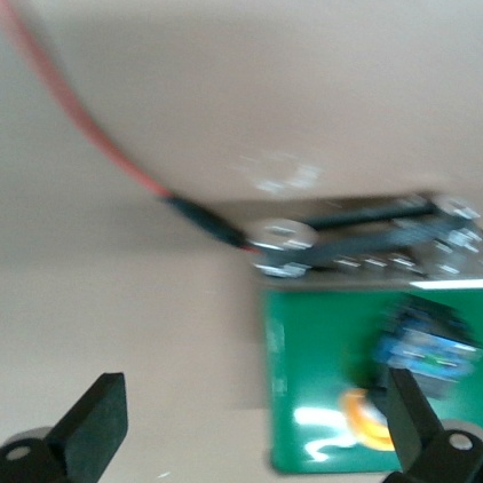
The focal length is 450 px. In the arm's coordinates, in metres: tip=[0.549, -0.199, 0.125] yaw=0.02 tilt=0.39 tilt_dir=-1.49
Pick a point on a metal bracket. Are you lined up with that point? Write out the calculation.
Metal bracket: at (375, 242)
Spot straight below the gripper: (262, 270)
Offset right in the picture ≈ 0.059 m
Offset up in the picture ≈ 0.010 m
Picture right, in the arm's axes = (cos(yaw), sin(yaw)) = (cos(0.02), sin(0.02)) = (1.000, 0.020)
Picture up, in the arm's axes = (-sin(yaw), cos(yaw)) = (-0.020, 1.000)
Move = offset right × picture right + offset up × picture up = 0.059 × (1.000, 0.020) + 0.010 × (-0.020, 1.000) = (0.059, 0.011) m
Target = tip + move = (0.549, -0.199) + (0.059, 0.011) = (0.608, -0.188) m
Distance to move = √(0.059² + 0.011²) = 0.060 m
Lined up (within 0.02 m)? 0.060 ≥ 0.02, so no
